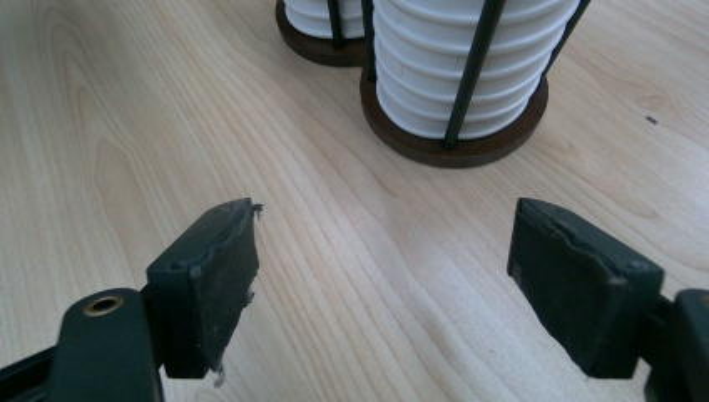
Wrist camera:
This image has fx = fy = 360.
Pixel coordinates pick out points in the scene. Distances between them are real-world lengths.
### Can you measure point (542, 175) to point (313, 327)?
14.2 cm.

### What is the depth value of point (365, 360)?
16.1 cm.

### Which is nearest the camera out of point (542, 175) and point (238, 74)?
Point (542, 175).

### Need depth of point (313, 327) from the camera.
17.0 cm.

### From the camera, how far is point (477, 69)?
13.7 cm.

